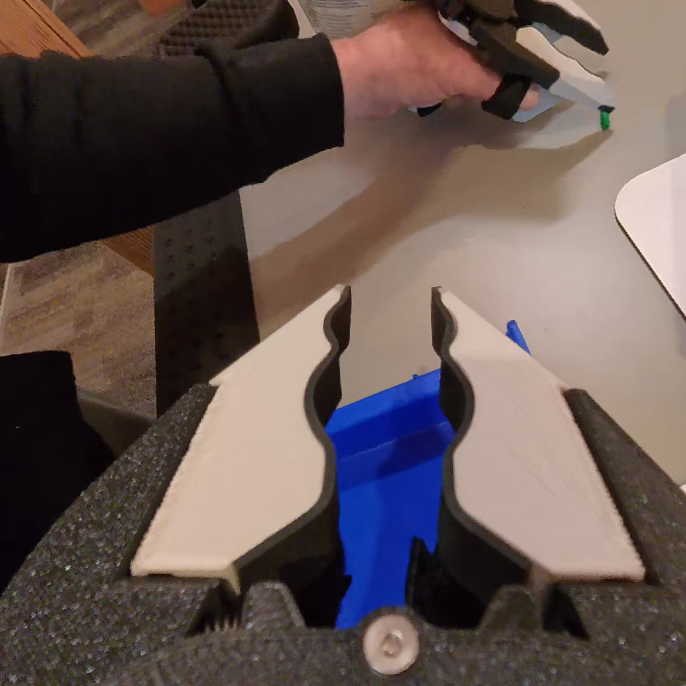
- closer: point (430, 256) or point (242, 9): Point (430, 256).
- closer: point (138, 364) or point (14, 205): Point (14, 205).
- closer: point (157, 655) or point (344, 87): Point (157, 655).
- camera-to-point (549, 348) distance: 314mm.
